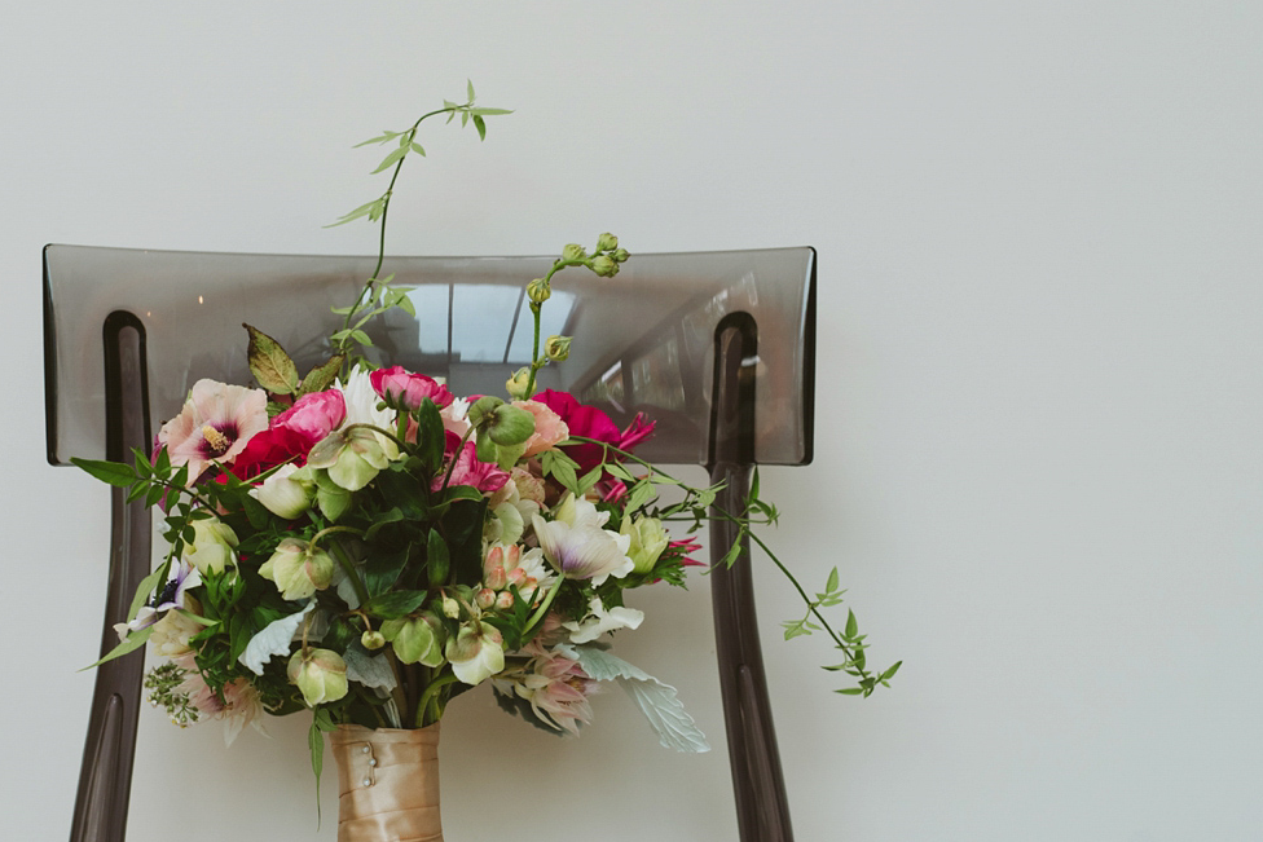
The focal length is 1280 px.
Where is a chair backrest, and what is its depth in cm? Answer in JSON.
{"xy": [449, 333], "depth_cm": 88.7}
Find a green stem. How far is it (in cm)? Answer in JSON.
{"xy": [383, 224], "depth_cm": 77.1}
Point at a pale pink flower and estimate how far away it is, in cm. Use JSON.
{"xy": [214, 426], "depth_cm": 69.1}
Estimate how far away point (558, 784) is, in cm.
102.8
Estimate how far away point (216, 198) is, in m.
1.03
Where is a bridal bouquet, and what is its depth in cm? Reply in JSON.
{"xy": [409, 572], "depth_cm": 65.2}
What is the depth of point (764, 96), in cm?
105.0
